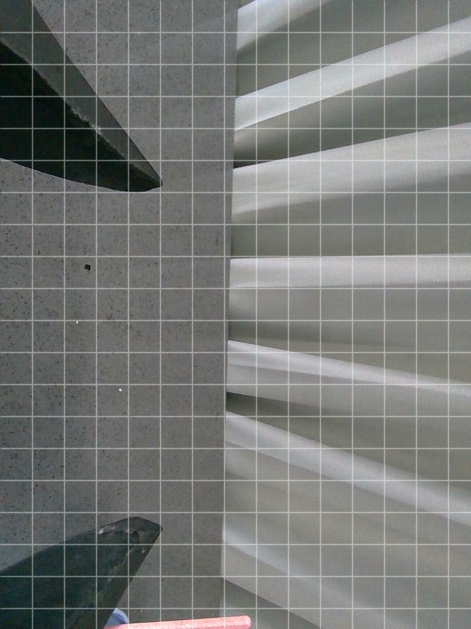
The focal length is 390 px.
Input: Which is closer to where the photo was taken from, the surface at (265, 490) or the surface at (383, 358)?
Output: The surface at (383, 358).
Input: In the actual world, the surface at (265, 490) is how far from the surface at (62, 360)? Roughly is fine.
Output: About 405 mm.
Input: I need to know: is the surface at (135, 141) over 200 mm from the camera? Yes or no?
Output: Yes.
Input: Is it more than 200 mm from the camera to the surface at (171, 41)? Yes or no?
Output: Yes.
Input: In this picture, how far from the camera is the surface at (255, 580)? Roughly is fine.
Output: About 612 mm.
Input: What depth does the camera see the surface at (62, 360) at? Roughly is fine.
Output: About 388 mm.
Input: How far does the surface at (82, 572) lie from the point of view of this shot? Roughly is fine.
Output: About 80 mm.
